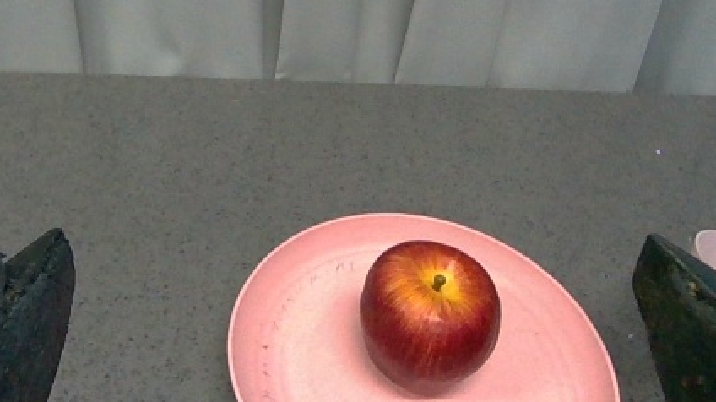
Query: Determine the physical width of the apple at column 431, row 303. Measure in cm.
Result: 7.6 centimeters.
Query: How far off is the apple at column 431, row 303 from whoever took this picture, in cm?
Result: 36.2 centimeters.
